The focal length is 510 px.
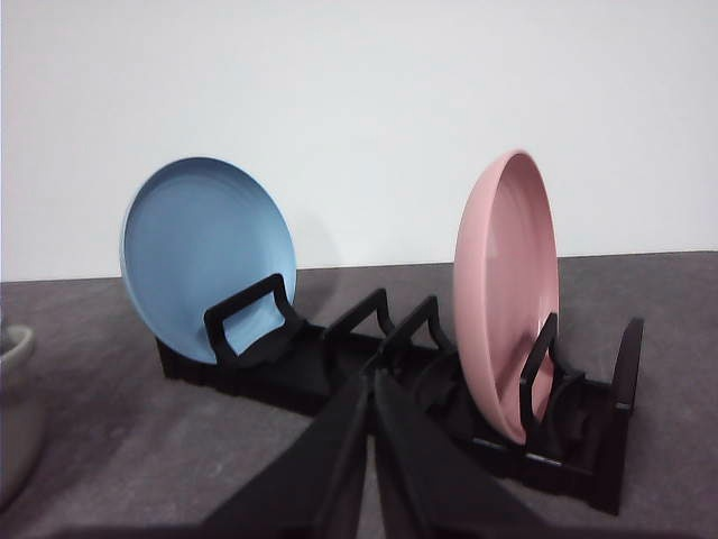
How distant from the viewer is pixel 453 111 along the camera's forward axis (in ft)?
2.204

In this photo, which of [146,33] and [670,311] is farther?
[146,33]

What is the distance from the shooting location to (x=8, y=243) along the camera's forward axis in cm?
79.3

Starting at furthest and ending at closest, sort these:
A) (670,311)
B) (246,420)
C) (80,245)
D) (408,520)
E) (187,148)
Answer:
(80,245) → (187,148) → (670,311) → (246,420) → (408,520)

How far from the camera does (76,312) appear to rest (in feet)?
2.202

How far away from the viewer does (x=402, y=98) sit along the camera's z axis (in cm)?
67.1

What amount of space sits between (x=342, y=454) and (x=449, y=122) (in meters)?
0.643

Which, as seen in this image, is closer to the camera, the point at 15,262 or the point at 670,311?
the point at 670,311

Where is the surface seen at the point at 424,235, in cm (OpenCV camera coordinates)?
(8.1, -4.8, 73.6)

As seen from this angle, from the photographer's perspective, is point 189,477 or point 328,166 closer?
point 189,477

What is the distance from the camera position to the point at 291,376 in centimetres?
47.1

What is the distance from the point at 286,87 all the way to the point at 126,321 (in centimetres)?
36.5

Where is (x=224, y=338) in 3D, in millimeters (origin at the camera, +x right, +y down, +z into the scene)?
(-132, 65, 467)

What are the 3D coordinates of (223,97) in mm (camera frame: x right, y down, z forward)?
(-196, -232, 690)

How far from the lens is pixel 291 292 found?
55.7cm

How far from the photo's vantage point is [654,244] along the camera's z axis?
0.715 m

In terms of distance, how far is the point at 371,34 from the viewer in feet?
2.122

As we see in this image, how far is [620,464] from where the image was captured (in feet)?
0.981

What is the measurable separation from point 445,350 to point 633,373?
16.7cm

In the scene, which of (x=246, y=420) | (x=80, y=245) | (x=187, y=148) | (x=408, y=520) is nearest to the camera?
(x=408, y=520)

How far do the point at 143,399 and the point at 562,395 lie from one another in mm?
363

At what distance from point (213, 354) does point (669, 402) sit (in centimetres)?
39.0

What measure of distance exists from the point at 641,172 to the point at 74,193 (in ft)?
2.635
